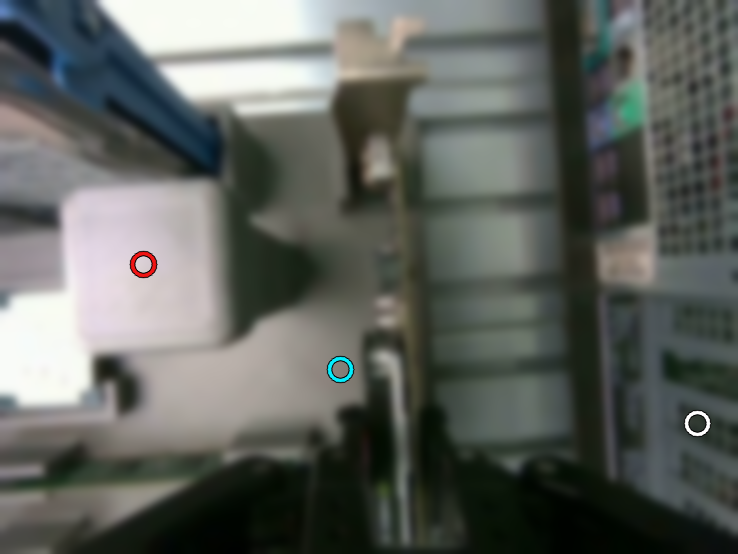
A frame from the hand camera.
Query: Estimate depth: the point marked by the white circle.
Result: approximately 0.177 m
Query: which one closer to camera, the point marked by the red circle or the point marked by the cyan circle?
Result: the point marked by the red circle
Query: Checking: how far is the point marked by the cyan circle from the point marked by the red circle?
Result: approximately 0.152 m
